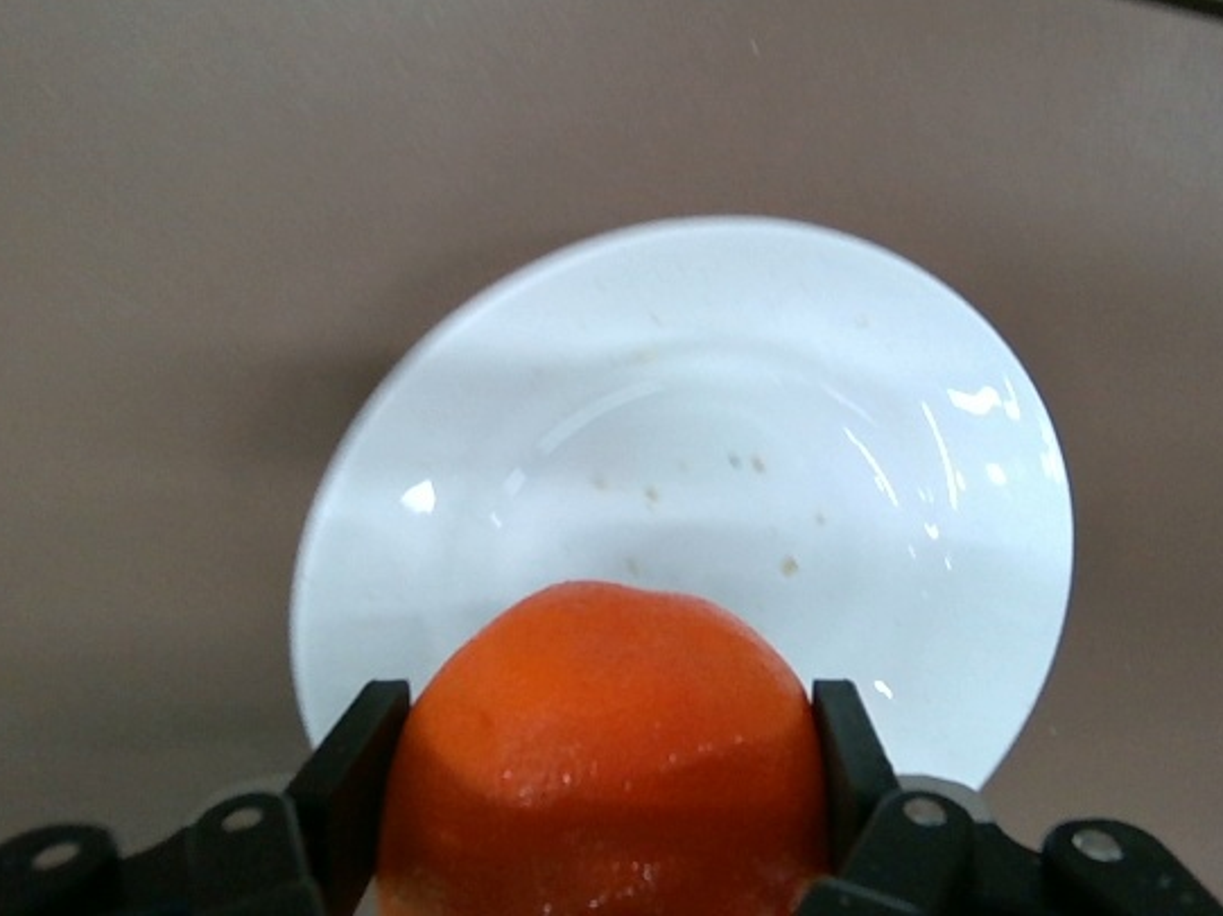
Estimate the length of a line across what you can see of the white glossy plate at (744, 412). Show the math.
Real size: about 21.1 cm
Edge pixels: (331, 464), (1071, 515)
Size in pixels = sqrt((1071 - 331)^2 + (515 - 464)^2) = 742 px
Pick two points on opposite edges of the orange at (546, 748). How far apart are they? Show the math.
Real size: about 6.4 cm
Edge pixels: (399, 748), (819, 748)
Size in pixels = 819 - 399 = 420 px
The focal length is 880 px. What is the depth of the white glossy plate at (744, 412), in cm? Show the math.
Distance from the camera = focal length * real size / size in pixels = 880 * 21.1 / 742 = 25.0 cm
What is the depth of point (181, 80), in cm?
21.4
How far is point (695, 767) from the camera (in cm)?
12.0
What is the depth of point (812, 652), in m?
0.287
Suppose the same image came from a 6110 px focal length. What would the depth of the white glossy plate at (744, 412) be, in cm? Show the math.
Distance from the camera = focal length * real size / size in pixels = 6110 * 21.1 / 742 = 173.7 cm
